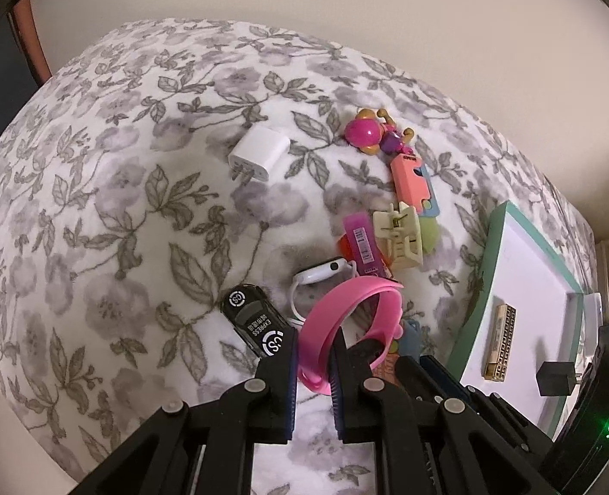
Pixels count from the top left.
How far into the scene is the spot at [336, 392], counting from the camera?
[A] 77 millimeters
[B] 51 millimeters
A
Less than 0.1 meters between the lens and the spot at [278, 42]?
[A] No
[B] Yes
A
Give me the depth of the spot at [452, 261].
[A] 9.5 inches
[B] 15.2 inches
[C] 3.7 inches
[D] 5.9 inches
A
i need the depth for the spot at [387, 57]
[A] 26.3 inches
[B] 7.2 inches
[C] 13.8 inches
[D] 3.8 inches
C
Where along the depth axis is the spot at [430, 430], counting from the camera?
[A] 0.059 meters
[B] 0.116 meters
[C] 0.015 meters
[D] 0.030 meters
A
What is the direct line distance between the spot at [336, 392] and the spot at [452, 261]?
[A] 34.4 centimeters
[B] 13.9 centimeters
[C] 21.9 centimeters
C
